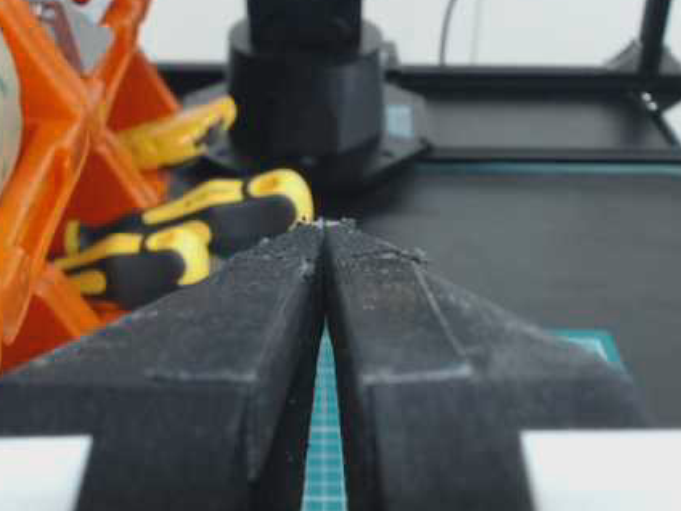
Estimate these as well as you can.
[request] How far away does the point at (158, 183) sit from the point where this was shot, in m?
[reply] 0.490 metres
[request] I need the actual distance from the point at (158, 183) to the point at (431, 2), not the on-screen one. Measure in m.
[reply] 1.721 metres
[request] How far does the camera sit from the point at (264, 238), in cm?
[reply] 40.2 centimetres
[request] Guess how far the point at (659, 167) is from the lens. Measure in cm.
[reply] 84.3 centimetres
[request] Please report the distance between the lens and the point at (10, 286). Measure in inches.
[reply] 9.3 inches
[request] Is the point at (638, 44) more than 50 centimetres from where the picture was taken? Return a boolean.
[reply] true
